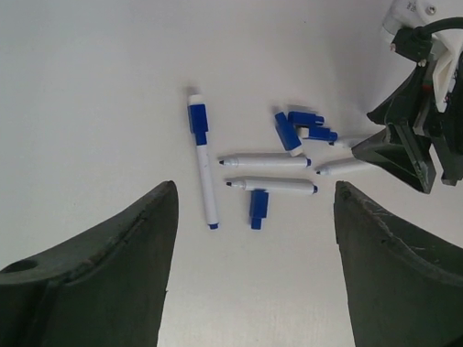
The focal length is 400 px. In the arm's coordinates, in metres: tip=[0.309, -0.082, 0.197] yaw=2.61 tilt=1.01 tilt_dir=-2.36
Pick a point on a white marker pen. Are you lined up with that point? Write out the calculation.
White marker pen: at (248, 160)
Going straight down, the gripper lands at: (172, 179)
Error right in the picture ≈ 0.063 m
Error up in the picture ≈ 0.016 m
Picture right, in the arm's axes = (cos(yaw), sin(yaw)) = (cos(2.61), sin(2.61)) = (-0.862, 0.507)
Picture up, in the arm's axes = (-sin(yaw), cos(yaw)) = (-0.507, -0.862)
Move = error right × picture right + error up × picture up = 0.063 × (-0.862, 0.507) + 0.016 × (-0.507, -0.862) = (-0.062, 0.018) m
Goal = tip + move = (0.309, -0.082) + (-0.062, 0.018) = (0.247, -0.064) m
Distance to move = √((-0.062)² + 0.018²) = 0.065 m
Lined up (within 0.02 m)? 0.065 ≥ 0.02, so no
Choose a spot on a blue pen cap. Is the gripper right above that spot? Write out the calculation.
Blue pen cap: at (302, 119)
Going straight down, the gripper lands at: (172, 179)
Error right in the picture ≈ 0.113 m
Error up in the picture ≈ 0.054 m
Picture right, in the arm's axes = (cos(yaw), sin(yaw)) = (cos(2.61), sin(2.61)) = (-0.862, 0.507)
Picture up, in the arm's axes = (-sin(yaw), cos(yaw)) = (-0.507, -0.862)
Move = error right × picture right + error up × picture up = 0.113 × (-0.862, 0.507) + 0.054 × (-0.507, -0.862) = (-0.125, 0.011) m
Goal = tip + move = (0.309, -0.082) + (-0.125, 0.011) = (0.184, -0.071) m
Distance to move = √((-0.125)² + 0.011²) = 0.125 m
Lined up (within 0.02 m)? 0.125 ≥ 0.02, so no
